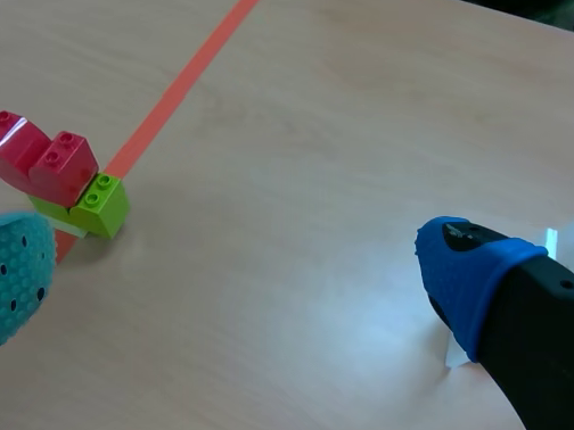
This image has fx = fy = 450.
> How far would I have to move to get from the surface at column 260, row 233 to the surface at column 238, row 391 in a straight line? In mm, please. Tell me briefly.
I get 128 mm.
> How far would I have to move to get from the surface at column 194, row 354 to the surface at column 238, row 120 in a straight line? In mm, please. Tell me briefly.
I get 228 mm.
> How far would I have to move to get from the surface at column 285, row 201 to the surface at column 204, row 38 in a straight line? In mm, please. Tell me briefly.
I get 232 mm.
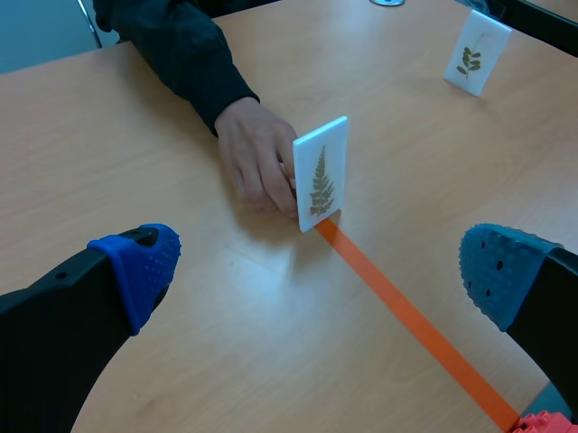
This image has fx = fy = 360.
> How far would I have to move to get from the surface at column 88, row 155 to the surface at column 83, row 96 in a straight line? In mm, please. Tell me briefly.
I get 113 mm.
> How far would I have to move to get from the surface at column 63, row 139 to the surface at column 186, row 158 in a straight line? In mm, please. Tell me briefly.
I get 151 mm.
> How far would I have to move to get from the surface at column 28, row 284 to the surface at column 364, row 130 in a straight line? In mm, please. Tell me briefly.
I get 393 mm.
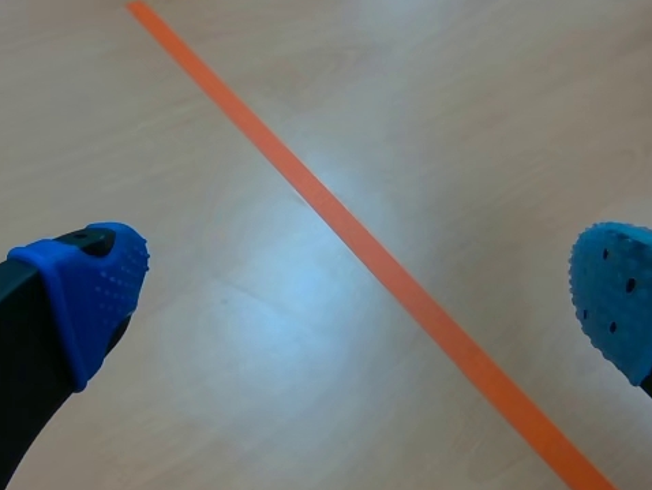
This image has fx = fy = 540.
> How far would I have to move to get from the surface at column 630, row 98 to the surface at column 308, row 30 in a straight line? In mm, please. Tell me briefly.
I get 299 mm.
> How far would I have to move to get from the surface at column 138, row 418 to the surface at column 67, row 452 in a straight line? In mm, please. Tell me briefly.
I get 38 mm.
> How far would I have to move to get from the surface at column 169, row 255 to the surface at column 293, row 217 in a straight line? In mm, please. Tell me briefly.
I get 88 mm.
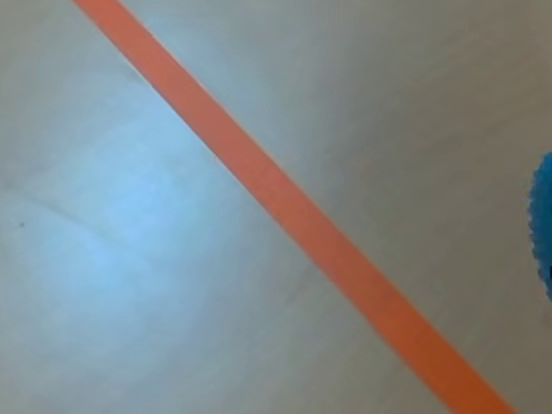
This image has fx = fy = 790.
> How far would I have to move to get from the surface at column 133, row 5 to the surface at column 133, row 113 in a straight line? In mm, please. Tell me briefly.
I get 69 mm.
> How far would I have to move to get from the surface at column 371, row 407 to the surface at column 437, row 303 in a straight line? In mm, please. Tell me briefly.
I get 54 mm.
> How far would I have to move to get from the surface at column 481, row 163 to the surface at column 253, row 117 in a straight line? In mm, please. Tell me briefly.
I get 107 mm.
